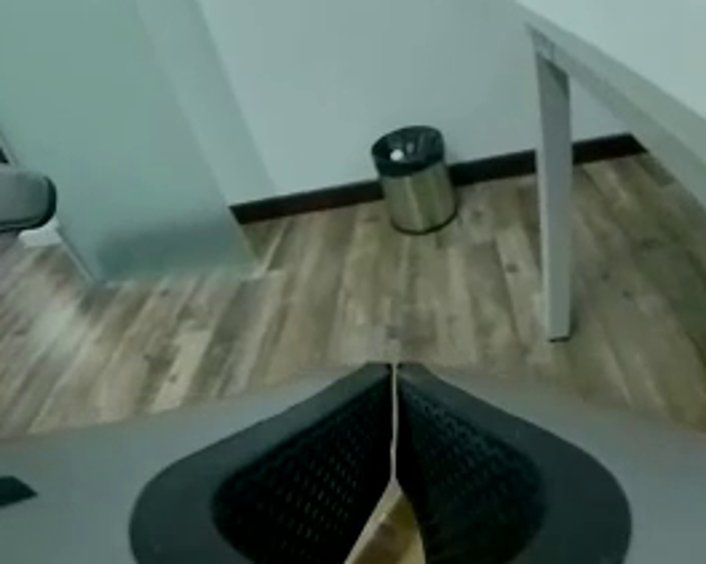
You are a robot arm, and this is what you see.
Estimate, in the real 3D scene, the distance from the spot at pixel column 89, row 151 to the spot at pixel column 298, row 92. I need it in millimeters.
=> 757 mm
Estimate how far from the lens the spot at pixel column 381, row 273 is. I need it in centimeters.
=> 126.3 cm
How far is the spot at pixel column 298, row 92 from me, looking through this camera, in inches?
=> 50.4 in
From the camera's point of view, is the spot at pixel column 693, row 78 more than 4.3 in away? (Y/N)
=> Y
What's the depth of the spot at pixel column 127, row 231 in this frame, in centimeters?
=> 147.2 cm
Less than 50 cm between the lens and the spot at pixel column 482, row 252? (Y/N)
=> N
